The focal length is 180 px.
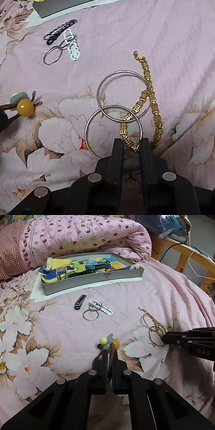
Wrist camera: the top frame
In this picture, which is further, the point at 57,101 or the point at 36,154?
the point at 57,101

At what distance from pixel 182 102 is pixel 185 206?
81 millimetres

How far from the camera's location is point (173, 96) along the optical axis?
12.6 cm

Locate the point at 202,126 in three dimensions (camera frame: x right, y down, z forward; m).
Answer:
(0.059, 0.013, 0.098)

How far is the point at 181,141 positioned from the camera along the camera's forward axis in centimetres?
10.3

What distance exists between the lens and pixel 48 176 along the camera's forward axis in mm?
132

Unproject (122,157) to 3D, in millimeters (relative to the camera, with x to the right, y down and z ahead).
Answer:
(8, 29, 98)

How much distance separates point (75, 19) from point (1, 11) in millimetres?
408

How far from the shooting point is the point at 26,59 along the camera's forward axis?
0.23 metres

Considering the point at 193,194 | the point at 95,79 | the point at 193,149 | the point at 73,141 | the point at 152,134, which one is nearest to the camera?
the point at 193,194

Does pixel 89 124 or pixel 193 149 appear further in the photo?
pixel 89 124

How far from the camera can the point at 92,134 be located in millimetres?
138

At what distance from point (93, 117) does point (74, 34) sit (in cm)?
13.3

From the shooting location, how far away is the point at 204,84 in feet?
0.39

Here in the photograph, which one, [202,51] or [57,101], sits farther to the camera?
[57,101]

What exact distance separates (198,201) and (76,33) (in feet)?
0.74

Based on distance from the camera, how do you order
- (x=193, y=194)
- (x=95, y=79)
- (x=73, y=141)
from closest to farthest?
(x=193, y=194) < (x=73, y=141) < (x=95, y=79)

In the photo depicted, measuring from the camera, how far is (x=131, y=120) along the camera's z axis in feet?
0.43

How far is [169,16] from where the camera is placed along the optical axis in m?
0.17

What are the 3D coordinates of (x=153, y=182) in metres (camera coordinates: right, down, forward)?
(0.021, 0.036, 0.075)

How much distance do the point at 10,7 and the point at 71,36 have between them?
1.308 ft

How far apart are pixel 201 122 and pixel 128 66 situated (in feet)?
0.28

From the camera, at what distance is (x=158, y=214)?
2.59 inches
